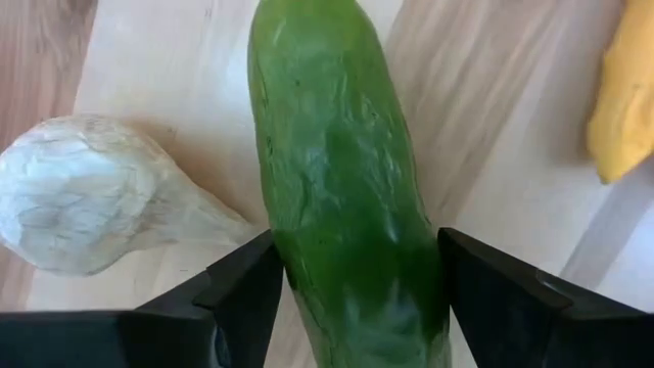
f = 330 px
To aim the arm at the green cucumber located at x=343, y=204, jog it 0.7 cm left and 2.5 cm up.
